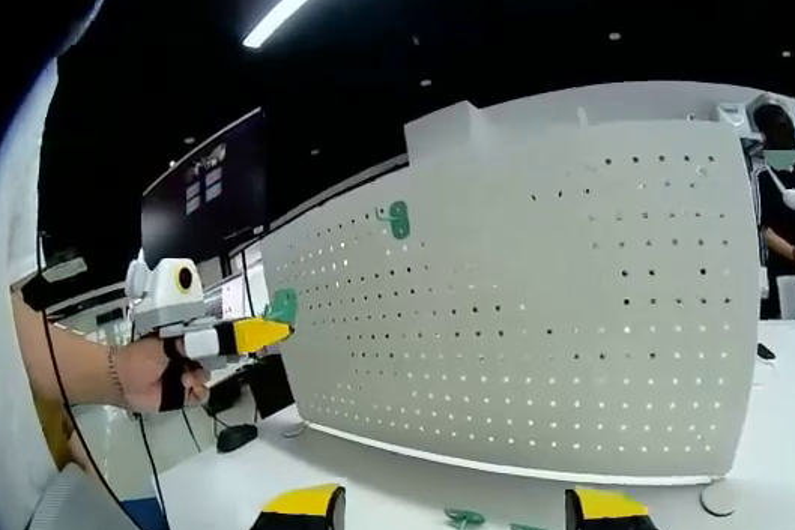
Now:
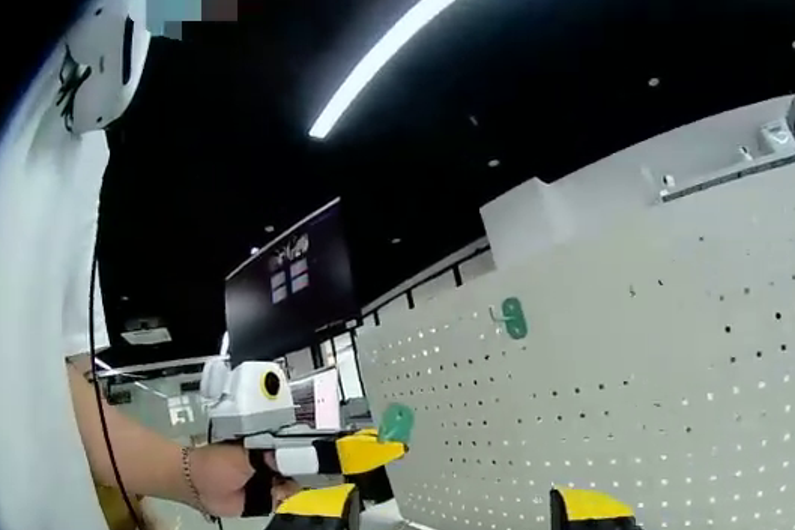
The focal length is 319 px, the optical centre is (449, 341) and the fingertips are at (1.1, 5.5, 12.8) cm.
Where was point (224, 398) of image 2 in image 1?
[145, 296]
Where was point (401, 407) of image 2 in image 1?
[288, 291]
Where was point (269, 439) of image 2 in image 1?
[180, 328]
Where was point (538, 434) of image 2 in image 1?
[424, 331]
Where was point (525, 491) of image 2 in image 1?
[419, 386]
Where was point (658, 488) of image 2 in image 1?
[547, 386]
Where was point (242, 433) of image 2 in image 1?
[158, 324]
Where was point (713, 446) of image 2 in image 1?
[600, 352]
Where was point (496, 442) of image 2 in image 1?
[386, 338]
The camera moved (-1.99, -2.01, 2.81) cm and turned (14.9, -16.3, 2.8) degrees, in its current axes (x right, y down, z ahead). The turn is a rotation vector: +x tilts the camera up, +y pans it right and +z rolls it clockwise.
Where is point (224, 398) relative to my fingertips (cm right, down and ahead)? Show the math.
Same point in image 1: (145, 296)
Lens distortion: too large to triangulate
Depth ≈ 22.0 cm
Right of the camera ≈ -19.2 cm
Down from the camera ≈ 4.9 cm
Offset = (right, down, depth) − fingertips = (-19.2, 4.9, 22.0) − (1.1, 5.5, 12.8) = (-20.3, -0.6, 9.2) cm
Is that point where the fingertips would close? no
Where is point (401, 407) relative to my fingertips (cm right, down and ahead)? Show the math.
Same point in image 1: (288, 291)
Lens distortion: too large to triangulate
Depth ≈ 23.9 cm
Right of the camera = (x − centre x) × depth / focal length = (401 − 449) × 23.9 / 319 = -3.6 cm
Down from the camera = (y − centre y) × depth / focal length = (407 − 341) × 23.9 / 319 = 4.9 cm
Offset = (right, down, depth) − fingertips = (-3.6, 4.9, 23.9) − (1.1, 5.5, 12.8) = (-4.7, -0.6, 11.1) cm
Is that point where the fingertips would close? no
